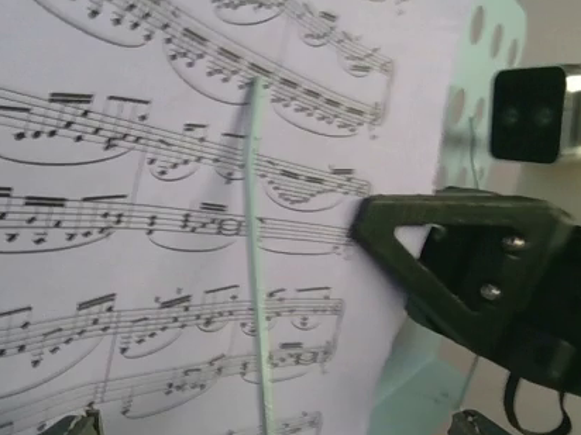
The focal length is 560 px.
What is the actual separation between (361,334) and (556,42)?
605mm

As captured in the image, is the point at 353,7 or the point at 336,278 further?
the point at 336,278

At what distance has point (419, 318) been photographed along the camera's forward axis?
23.7 cm

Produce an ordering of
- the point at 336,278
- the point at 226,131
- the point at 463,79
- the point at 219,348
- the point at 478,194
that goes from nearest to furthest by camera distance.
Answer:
the point at 226,131, the point at 219,348, the point at 336,278, the point at 478,194, the point at 463,79

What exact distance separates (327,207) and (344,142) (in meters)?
0.024

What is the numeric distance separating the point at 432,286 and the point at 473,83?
16.6 cm

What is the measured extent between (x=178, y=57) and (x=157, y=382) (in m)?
0.086

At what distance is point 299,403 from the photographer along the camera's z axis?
20.6 cm

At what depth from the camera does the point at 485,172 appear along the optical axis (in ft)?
1.284

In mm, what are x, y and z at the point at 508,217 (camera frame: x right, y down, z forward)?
(85, 0, 220)

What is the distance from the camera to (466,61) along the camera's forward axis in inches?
12.47

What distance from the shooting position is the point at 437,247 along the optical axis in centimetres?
24.2

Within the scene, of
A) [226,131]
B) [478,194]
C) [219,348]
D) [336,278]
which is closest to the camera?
[226,131]

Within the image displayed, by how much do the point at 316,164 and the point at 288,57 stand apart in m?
0.040

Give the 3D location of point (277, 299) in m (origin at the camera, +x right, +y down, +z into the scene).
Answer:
(-0.005, 0.028, 0.189)

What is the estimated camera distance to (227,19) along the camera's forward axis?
13.8cm

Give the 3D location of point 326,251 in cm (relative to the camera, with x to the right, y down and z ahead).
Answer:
(1.3, 1.3, 20.3)

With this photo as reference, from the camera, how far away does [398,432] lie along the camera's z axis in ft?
1.072

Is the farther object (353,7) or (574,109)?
(574,109)

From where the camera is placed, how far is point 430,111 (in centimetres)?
22.5

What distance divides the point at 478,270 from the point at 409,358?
165 millimetres

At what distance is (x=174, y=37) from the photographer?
4.91 inches
